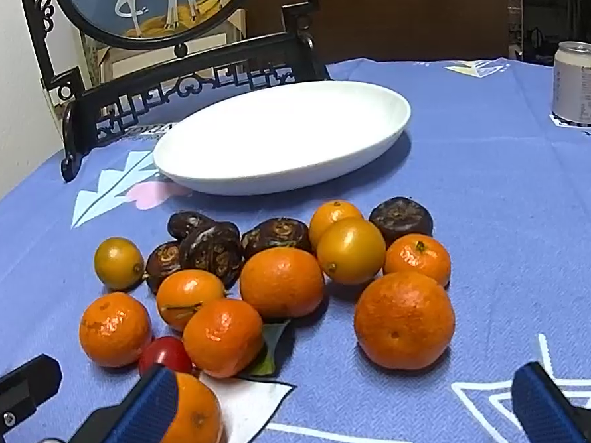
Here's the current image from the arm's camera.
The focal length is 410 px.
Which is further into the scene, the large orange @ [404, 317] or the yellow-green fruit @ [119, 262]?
the yellow-green fruit
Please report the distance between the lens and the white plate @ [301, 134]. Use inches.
approximately 16.5 in
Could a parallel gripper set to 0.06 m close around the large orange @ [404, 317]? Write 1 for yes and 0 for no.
1
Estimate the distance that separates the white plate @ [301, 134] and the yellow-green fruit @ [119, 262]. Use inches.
approximately 9.5 in
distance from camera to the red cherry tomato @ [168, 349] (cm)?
approximately 18.3 cm
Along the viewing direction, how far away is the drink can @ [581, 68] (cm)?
approximately 35.7 cm
